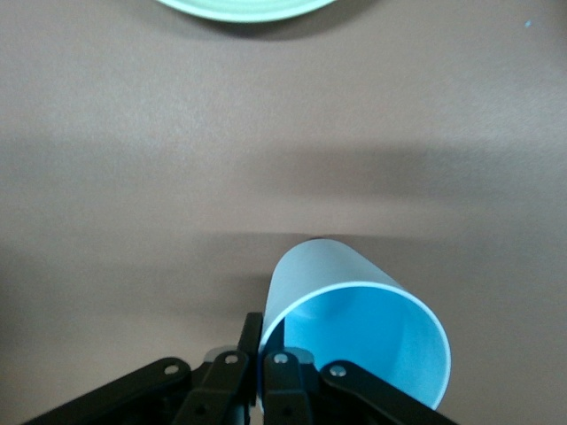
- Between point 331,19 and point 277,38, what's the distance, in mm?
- 31mm
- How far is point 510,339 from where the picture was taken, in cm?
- 22.4cm
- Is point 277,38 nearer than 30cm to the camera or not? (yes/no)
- Yes
